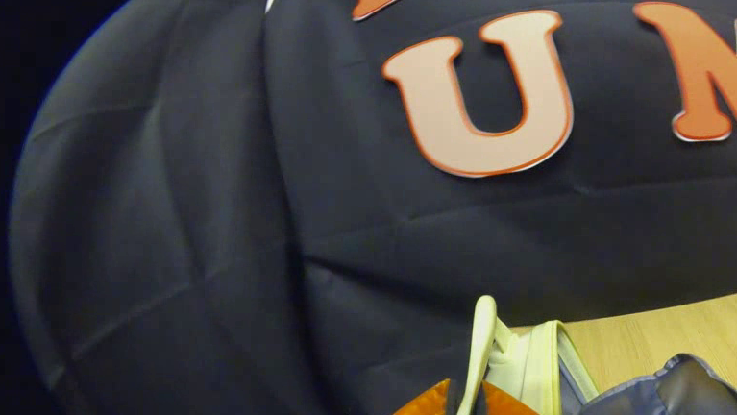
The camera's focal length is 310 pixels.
Query: What depth would a depth sensor at the camera report for the spot at pixel column 480, row 141?
1) 50.8 centimeters 2) 71.9 centimeters 3) 36.0 centimeters
Result: 1) 50.8 centimeters
Query: What's the camera depth reading for the spot at pixel column 457, row 295?
1) 61.6 centimeters 2) 13.7 centimeters 3) 130.5 centimeters 4) 29.1 centimeters
Result: 1) 61.6 centimeters
Query: Camera distance of the spot at pixel column 646, row 125?
1) 33.1 centimeters 2) 53.5 centimeters
Result: 1) 33.1 centimeters
Query: Of the spot at pixel column 574, row 87 and the spot at pixel column 240, row 109, which one is farther from the camera?
1) the spot at pixel column 574, row 87 2) the spot at pixel column 240, row 109
Result: 2) the spot at pixel column 240, row 109
Query: What is the depth value of the spot at pixel column 279, row 245?
1) 70.1 centimeters 2) 33.7 centimeters 3) 145.9 centimeters 4) 303.6 centimeters
Result: 1) 70.1 centimeters
Query: distance camera the spot at pixel column 264, row 213
1) 32.3 centimeters 2) 69.2 centimeters
Result: 2) 69.2 centimeters
